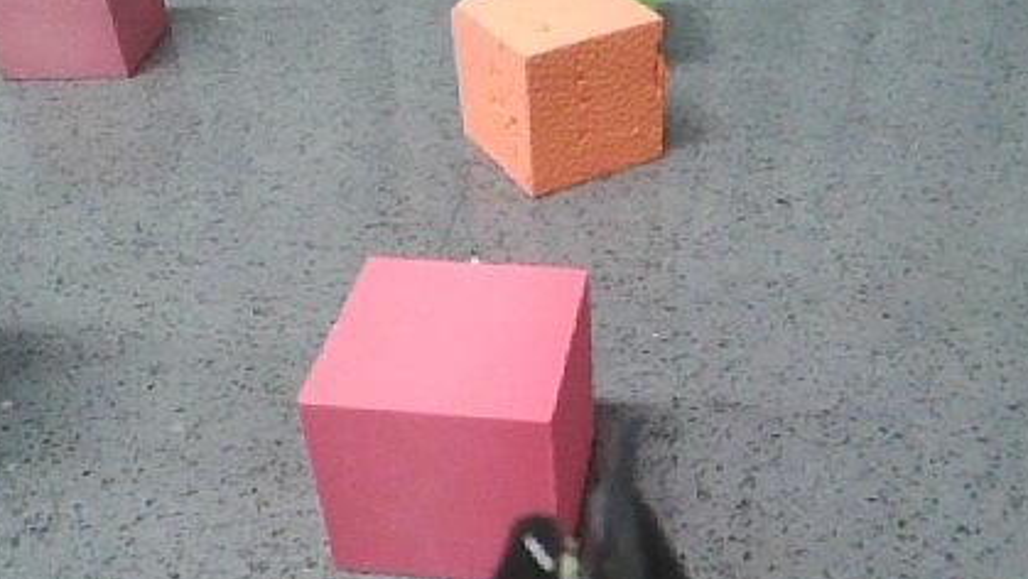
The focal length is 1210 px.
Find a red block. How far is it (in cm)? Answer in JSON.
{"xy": [450, 388], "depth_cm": 28.6}
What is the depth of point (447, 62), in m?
0.563
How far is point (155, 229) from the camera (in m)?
0.458
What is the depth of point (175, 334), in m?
0.406
